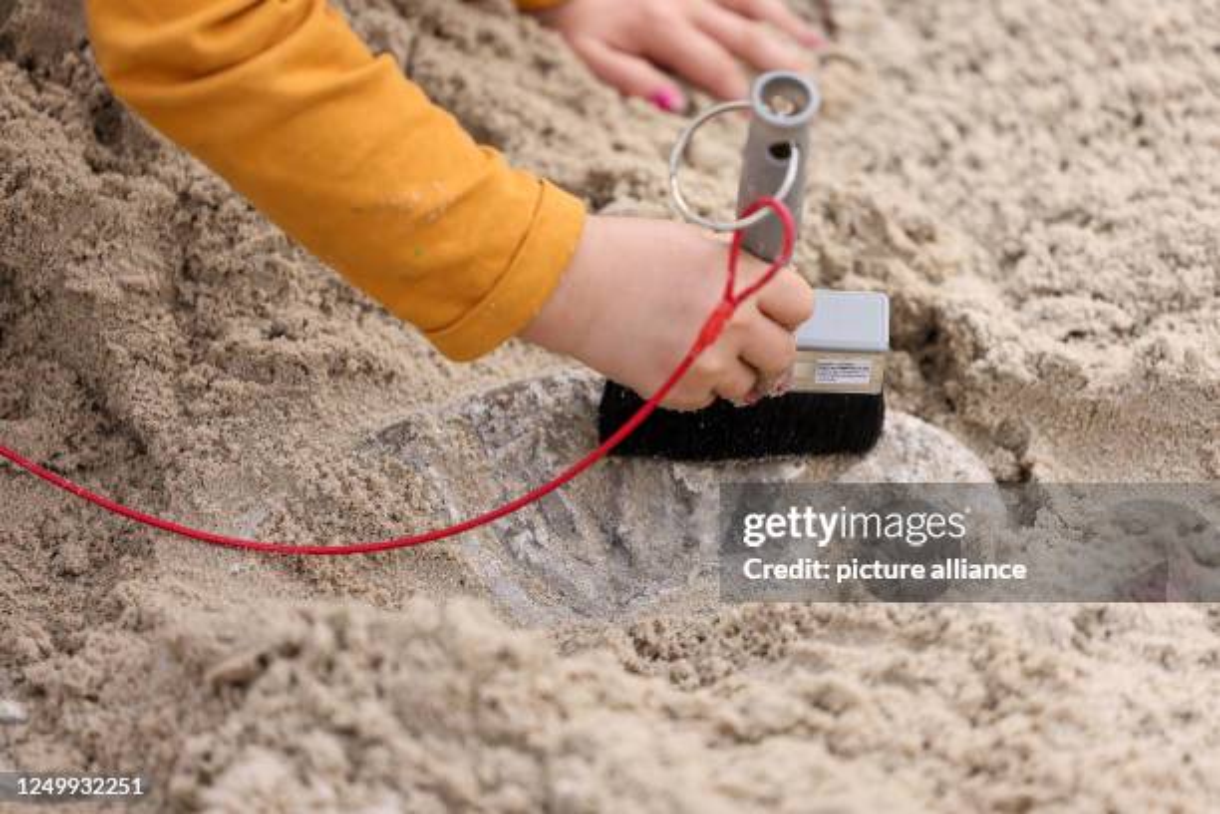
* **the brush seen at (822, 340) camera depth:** 705 millimetres.
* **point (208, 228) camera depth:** 783 millimetres.
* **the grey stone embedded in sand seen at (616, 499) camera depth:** 734 millimetres.
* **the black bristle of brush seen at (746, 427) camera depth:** 727 millimetres.
